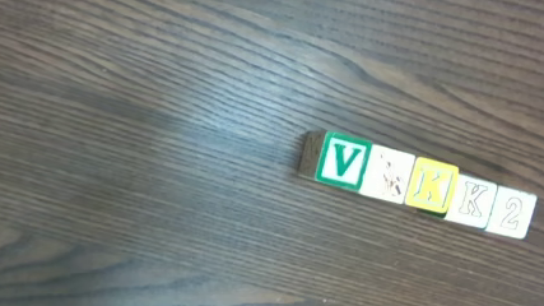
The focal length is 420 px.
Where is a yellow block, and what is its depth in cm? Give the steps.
Pixel: (435, 175)
Edges: (426, 210), (438, 163)
Size in pixels = √((438 − 426)² + (210 − 163)²) = 49 px
Actual size ≈ 2.9 cm
Distance from the camera = focal length × actual size / size in pixels = 420 × 2.9 / 49 = 24.9 cm
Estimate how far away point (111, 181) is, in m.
0.248
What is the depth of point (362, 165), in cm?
24.1
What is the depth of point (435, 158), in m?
0.281
